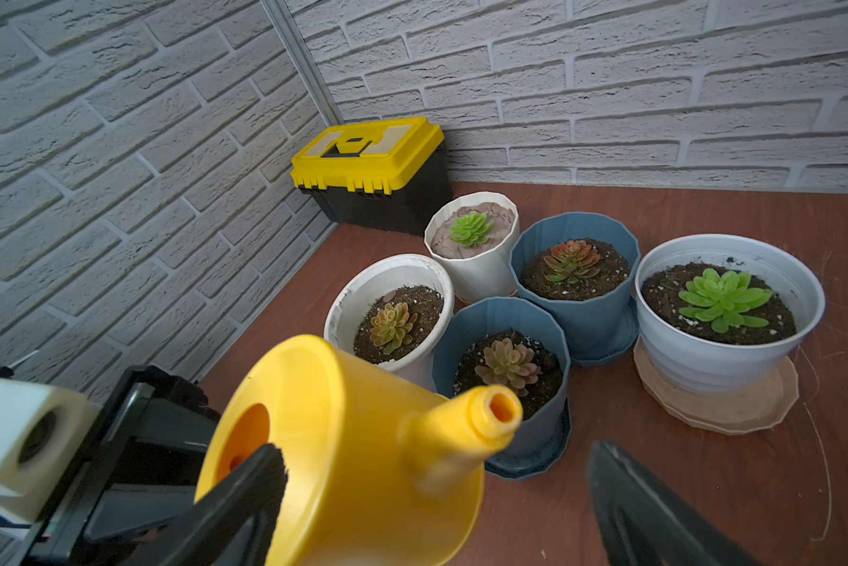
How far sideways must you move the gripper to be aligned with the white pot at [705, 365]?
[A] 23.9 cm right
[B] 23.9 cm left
A
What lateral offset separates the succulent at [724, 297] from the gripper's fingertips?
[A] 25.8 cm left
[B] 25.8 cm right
B
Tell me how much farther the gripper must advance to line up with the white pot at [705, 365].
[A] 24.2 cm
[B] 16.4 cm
B
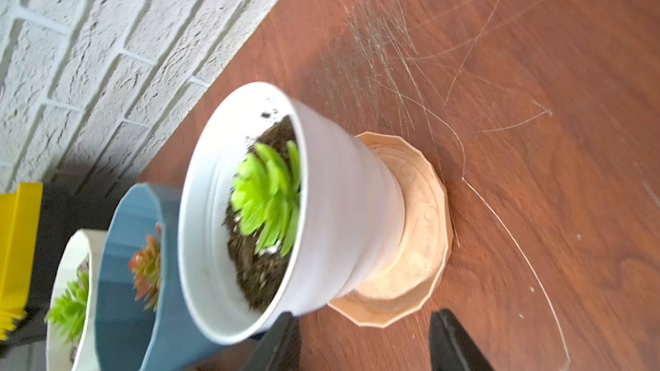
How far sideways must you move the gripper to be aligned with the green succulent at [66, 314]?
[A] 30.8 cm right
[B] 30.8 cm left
B
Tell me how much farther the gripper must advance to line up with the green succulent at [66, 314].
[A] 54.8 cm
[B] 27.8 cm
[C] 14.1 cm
C
